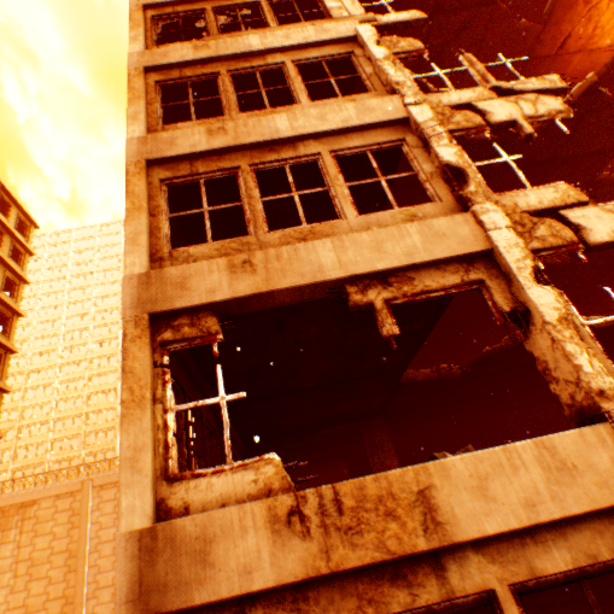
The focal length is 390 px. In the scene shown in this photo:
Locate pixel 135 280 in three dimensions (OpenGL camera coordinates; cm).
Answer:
(-230, 36, -498)

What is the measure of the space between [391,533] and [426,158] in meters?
5.42

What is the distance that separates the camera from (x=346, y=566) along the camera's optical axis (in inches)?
140

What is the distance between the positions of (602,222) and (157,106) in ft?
25.4

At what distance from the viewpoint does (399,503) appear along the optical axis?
3.81m

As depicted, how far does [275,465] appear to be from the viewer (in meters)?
4.05

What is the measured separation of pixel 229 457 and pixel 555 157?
15.0 meters

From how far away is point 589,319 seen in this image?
10834mm

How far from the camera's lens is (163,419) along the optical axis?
168 inches

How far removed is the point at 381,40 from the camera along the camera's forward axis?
27.5 ft

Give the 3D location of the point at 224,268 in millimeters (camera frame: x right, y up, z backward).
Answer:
(-1121, 527, -5110)

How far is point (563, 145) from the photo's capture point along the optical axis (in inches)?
525

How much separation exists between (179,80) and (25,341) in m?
79.8

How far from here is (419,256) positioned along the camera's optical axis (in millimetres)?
5273

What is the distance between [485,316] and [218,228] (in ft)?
41.2

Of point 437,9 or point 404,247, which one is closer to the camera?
point 404,247

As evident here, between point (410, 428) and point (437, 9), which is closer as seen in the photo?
point (437, 9)

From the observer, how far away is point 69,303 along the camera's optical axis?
6649 centimetres

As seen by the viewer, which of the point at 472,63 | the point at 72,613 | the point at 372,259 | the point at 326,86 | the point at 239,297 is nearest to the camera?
the point at 239,297

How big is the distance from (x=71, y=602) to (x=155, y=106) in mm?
51024

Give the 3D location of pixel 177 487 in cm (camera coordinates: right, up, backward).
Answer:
(-132, -183, -390)

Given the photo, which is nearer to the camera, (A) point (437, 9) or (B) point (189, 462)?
(B) point (189, 462)

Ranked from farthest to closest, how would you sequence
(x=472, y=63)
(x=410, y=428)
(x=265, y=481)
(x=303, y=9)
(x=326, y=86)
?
(x=410, y=428) → (x=303, y=9) → (x=326, y=86) → (x=472, y=63) → (x=265, y=481)
